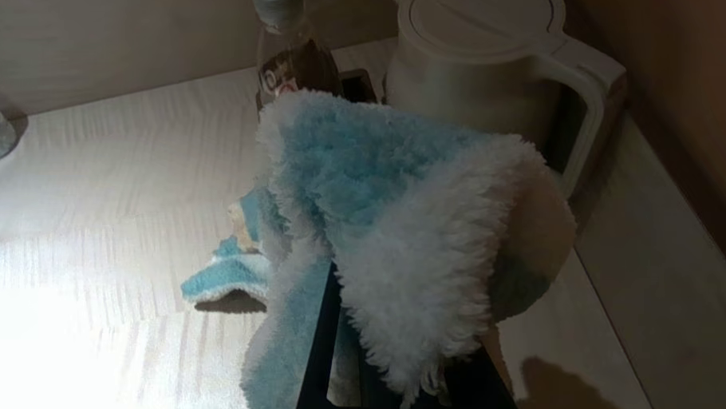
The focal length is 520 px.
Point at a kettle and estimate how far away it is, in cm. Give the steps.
Pixel: (488, 68)
Opposite edges: (399, 7), (613, 119)
Apparent size = sqrt((613 - 399)^2 + (119 - 7)^2) = 242 px
Physical size ≈ 16.6 cm
Depth = focal length * physical size / apparent size = 520 * 16.6 / 242 = 35.7 cm
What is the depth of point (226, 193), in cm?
54.7
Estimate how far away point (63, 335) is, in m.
0.483
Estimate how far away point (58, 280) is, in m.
0.515
